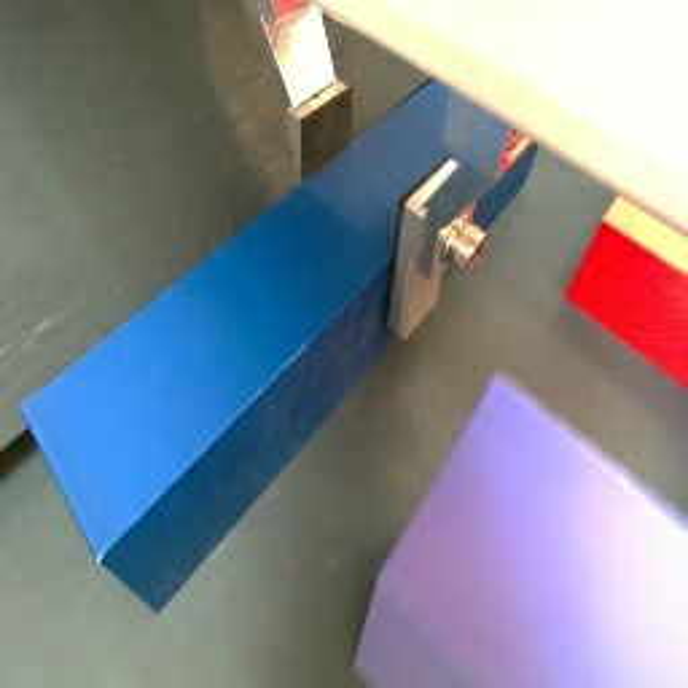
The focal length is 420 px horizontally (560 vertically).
Input: Say how far the spot at (221,291) is from the spot at (81,444). (Unit: millimetres) Reply in plain English.
Output: Looks like 51 millimeters.
Input: Give me the depth of the spot at (657,458). (Unit: millimetres) Reply in plain English.
Output: I'd say 134 millimeters.
Input: Now find how far the spot at (296,471) is from the spot at (667,342). (Unit: millimetres) Reply in plain English.
Output: Around 131 millimeters, point to point.
Input: Looking at this photo, would you say the spot at (447,280) is nearer to the camera than the spot at (659,665)?
Output: no
Input: is the spot at (81,444) further away than 200 millimeters from cam
Output: no
Input: How far does the spot at (296,471) lie from the point of view of this shot? (Unit: millimetres) Reply in plain English.
Output: Close to 129 millimeters.
Input: camera to the spot at (221,291) distance pls
(Unit: millimetres) Reply in plain English.
Output: I'd estimate 134 millimeters.
Input: What is the direct line distance between the spot at (657,458) and the spot at (659,665)? (Unit: millimetres) Reply in plain English.
Output: About 109 millimeters, straight-line.
